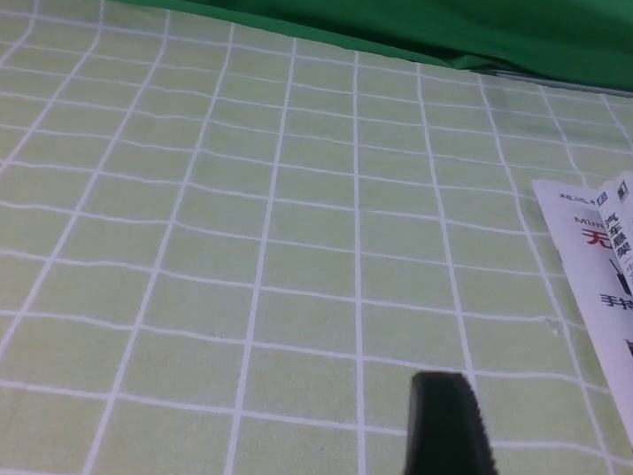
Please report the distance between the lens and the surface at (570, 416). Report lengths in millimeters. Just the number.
340
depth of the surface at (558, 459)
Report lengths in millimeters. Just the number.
320
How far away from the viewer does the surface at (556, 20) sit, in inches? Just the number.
24.1
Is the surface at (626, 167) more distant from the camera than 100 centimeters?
No.
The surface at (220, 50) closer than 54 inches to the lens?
Yes.
